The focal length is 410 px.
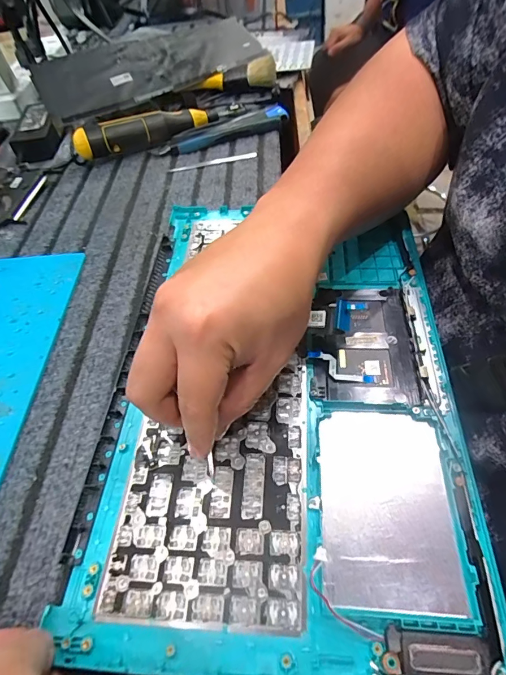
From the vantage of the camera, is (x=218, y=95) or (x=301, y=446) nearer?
(x=301, y=446)

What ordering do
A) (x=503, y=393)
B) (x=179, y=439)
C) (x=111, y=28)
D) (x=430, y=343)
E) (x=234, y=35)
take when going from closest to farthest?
(x=503, y=393) < (x=179, y=439) < (x=430, y=343) < (x=234, y=35) < (x=111, y=28)

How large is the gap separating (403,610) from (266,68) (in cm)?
62.0

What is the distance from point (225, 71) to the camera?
56.7 centimetres

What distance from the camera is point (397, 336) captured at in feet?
0.986

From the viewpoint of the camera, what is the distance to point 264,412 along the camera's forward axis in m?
0.275

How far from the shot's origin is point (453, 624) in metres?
0.197

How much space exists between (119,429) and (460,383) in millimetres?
227

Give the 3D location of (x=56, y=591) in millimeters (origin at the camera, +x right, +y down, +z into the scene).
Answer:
(-108, 139, 230)

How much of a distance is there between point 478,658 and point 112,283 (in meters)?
0.355

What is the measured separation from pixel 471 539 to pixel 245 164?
41.6 cm

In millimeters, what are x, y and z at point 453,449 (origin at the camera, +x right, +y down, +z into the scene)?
(122, 68, 247)

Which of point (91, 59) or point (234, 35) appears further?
point (234, 35)

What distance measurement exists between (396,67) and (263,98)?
28.5 centimetres

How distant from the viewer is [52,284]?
0.373 m

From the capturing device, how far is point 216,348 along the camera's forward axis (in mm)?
204

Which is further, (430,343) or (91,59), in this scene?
(91,59)

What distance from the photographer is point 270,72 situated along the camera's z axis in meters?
0.554

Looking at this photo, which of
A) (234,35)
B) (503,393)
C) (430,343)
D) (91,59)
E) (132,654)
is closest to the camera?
(132,654)

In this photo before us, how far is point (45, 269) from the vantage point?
38.6cm

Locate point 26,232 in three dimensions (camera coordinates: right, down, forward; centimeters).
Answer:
(-24.0, -11.2, 43.3)

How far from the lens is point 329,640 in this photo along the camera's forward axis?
200mm

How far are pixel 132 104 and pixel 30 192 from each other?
195mm
